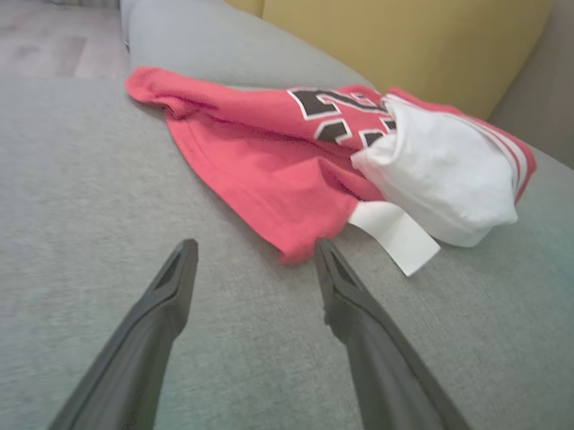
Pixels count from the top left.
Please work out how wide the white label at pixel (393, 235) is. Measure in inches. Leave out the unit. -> 1.0
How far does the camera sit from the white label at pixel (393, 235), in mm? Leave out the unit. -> 190
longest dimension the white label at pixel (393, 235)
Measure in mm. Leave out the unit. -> 52
